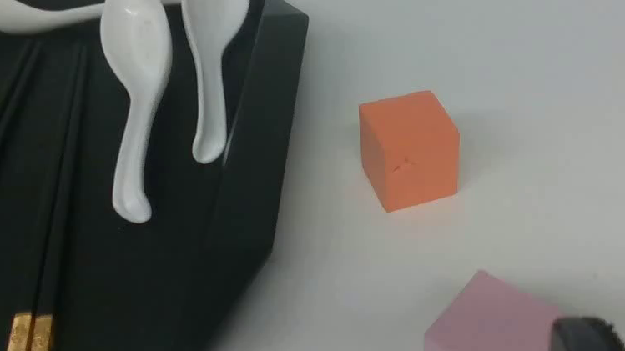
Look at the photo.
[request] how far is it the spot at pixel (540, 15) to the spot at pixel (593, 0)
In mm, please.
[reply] Approximately 40 millimetres
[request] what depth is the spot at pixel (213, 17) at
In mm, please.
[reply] Approximately 438 millimetres
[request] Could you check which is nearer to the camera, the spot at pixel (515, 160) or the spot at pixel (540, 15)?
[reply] The spot at pixel (515, 160)
